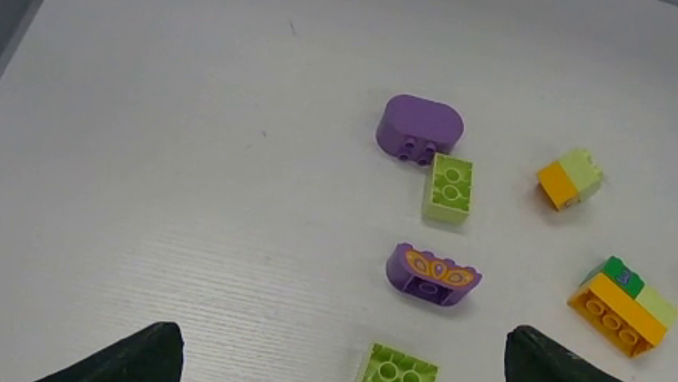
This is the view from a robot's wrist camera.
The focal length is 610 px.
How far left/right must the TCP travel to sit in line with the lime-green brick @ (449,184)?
7cm right.
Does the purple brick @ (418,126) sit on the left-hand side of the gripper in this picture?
No.
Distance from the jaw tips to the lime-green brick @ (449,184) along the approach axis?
26cm.
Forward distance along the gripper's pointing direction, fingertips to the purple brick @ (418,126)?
29cm.
